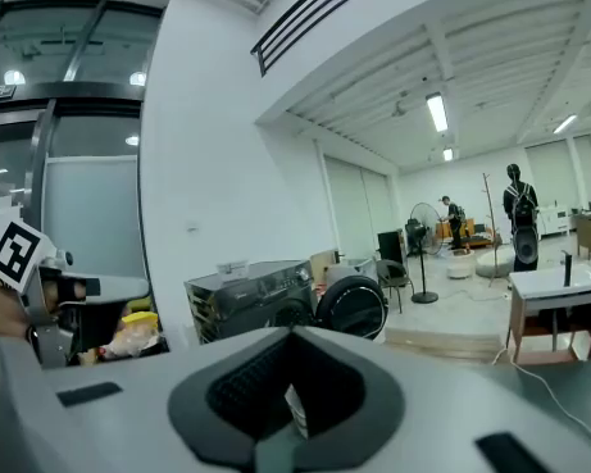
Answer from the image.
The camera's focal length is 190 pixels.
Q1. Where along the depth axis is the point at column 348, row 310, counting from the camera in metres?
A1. 1.04

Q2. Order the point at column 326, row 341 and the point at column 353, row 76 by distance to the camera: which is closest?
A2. point at column 326, row 341

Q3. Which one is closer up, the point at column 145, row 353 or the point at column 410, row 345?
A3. point at column 145, row 353

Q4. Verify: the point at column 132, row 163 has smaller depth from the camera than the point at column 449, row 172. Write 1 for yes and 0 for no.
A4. 1

